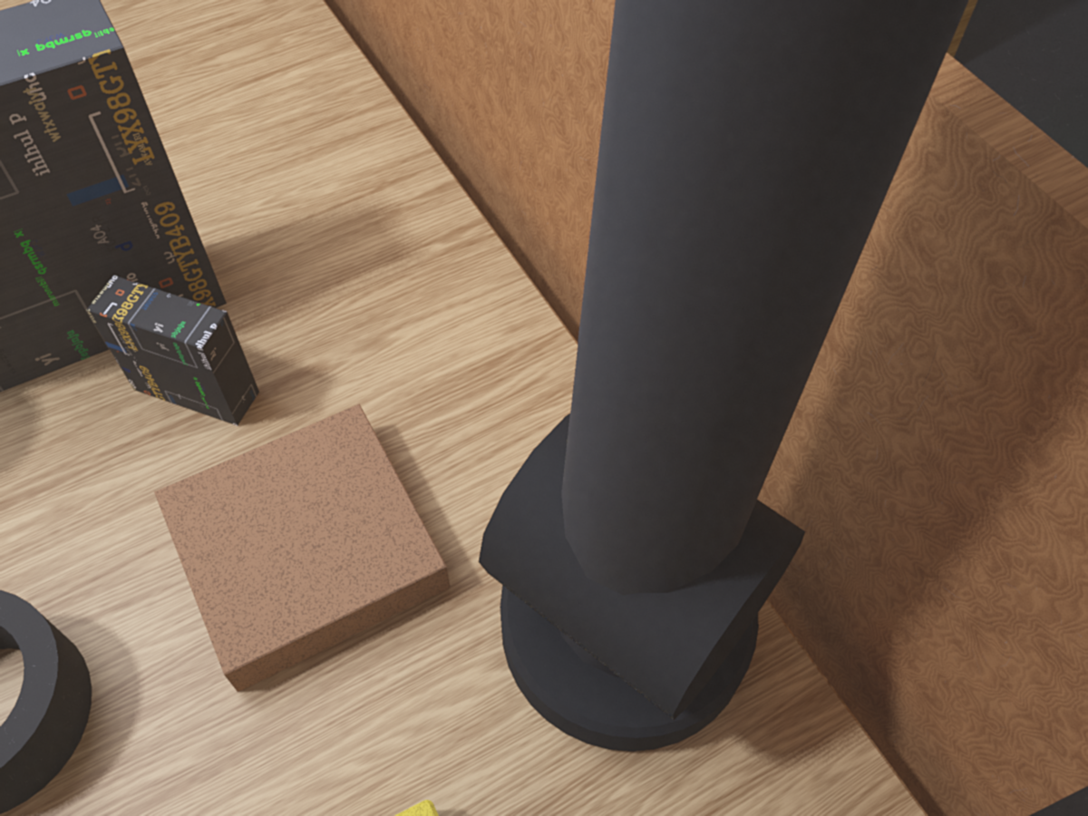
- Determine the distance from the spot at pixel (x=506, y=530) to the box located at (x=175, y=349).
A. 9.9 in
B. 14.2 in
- A
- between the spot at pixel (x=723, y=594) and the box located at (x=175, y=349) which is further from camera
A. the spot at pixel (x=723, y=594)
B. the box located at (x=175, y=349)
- B
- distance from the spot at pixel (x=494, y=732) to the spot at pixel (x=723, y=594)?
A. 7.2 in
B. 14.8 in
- A
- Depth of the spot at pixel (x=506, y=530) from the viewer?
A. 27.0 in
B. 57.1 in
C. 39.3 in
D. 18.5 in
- D
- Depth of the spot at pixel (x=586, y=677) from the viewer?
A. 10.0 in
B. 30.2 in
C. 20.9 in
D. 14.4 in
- C
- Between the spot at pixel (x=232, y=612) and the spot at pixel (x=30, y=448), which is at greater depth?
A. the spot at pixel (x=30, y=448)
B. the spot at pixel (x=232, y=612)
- A
